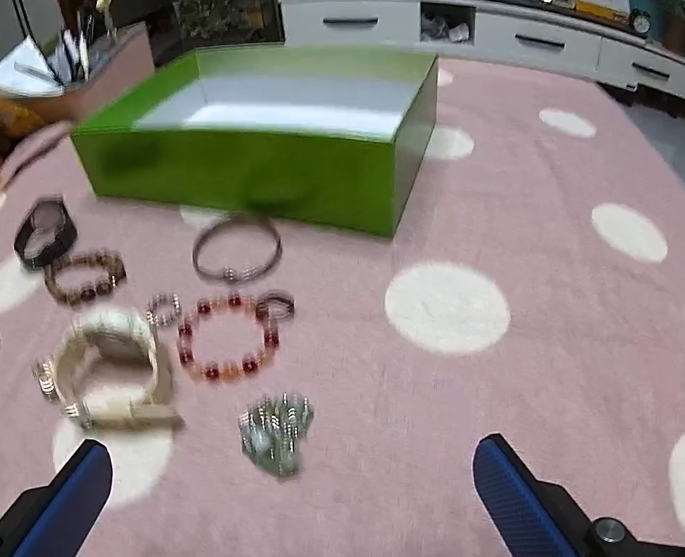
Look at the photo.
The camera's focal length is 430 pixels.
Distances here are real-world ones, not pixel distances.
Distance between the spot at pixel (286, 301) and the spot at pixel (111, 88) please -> 0.486 m
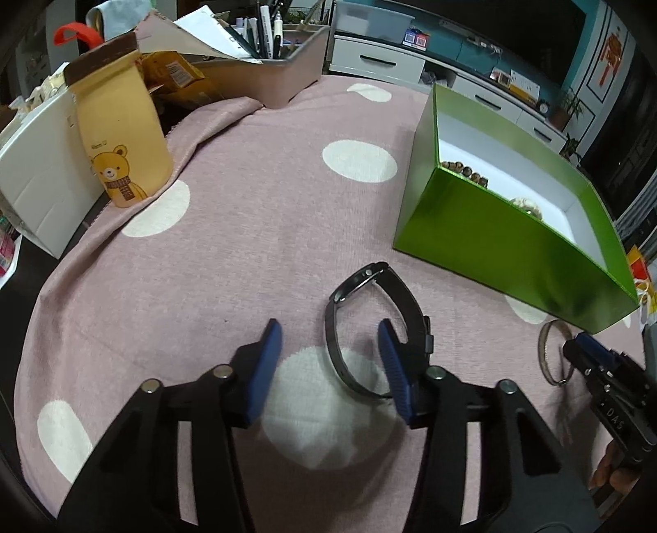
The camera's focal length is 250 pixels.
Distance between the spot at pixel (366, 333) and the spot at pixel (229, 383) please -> 0.087 m
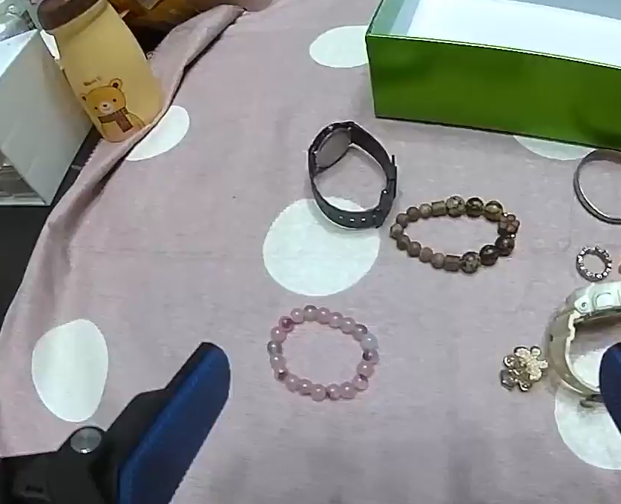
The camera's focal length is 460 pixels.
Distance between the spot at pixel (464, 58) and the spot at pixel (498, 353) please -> 0.178 m
